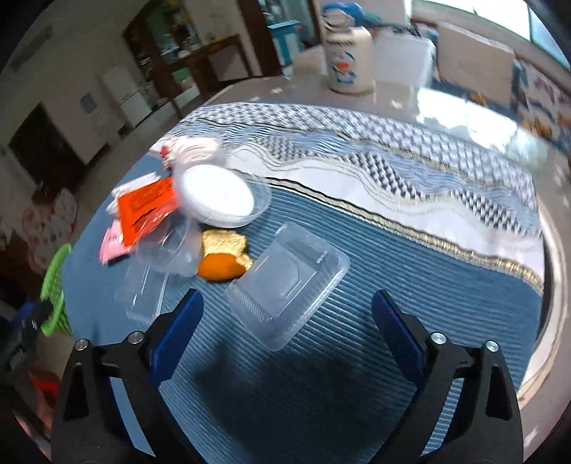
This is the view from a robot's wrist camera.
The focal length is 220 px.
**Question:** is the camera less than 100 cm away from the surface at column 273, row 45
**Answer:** No.

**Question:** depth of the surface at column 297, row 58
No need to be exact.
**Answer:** 104 cm.

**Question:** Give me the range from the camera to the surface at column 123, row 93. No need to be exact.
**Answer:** 254 cm.

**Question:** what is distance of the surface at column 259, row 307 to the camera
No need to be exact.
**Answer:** 13 cm.

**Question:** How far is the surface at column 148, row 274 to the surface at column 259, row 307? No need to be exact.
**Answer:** 14 cm.

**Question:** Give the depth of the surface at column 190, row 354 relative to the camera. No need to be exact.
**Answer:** 14 cm.

